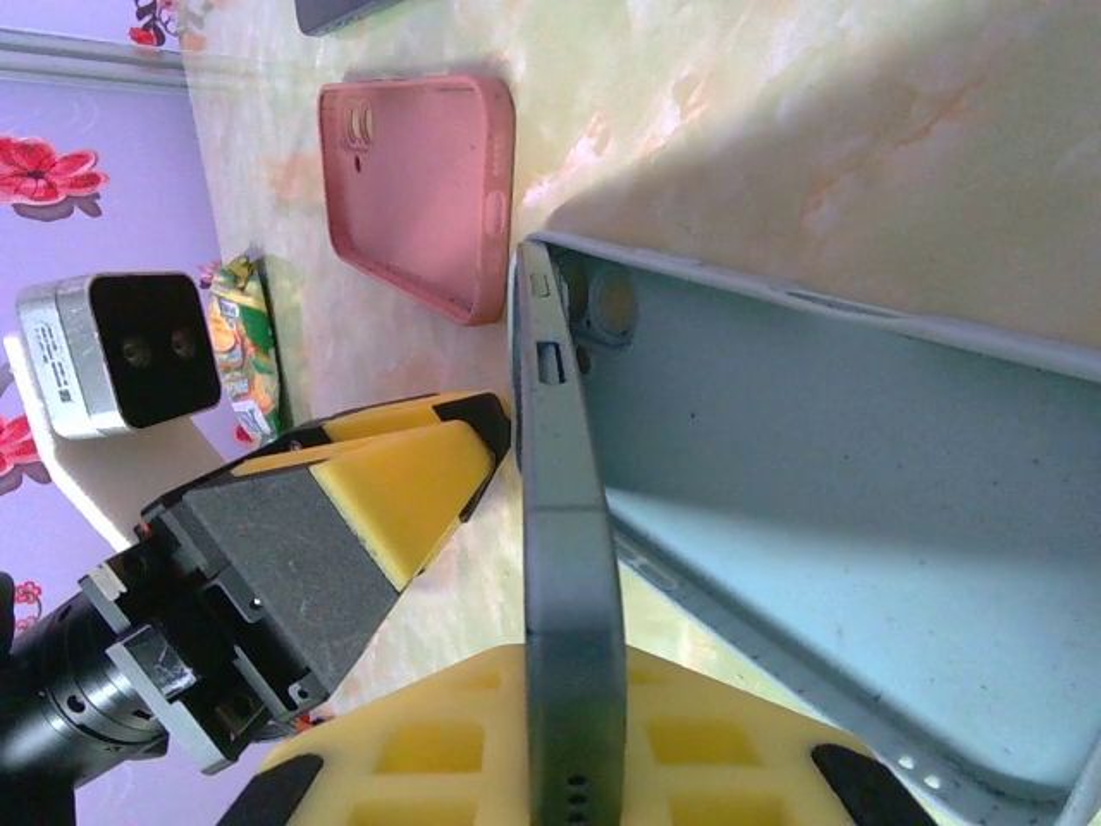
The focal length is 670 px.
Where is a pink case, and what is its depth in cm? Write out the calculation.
Position in the image: (415, 150)
Opposite edges: (416, 80), (416, 298)
Size in pixels = 298 - 80 = 218 px
Physical size ≈ 7.6 cm
Distance from the camera = focal length × physical size / size in pixels = 670 × 7.6 / 218 = 23.4 cm
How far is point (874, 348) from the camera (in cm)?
10.9
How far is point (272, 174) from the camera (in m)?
0.431
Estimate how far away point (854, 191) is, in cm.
11.1
